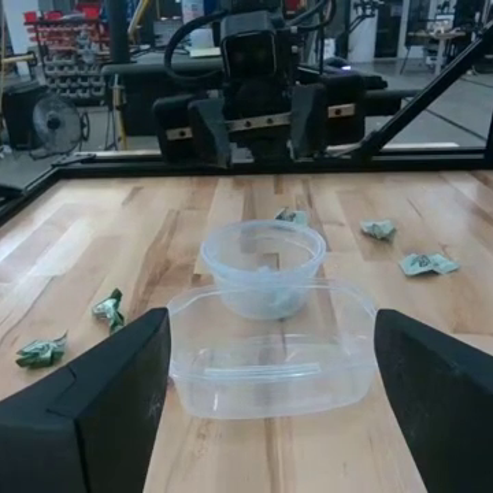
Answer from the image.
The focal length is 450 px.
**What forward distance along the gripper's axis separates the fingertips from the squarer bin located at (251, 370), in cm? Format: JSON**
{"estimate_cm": 15}

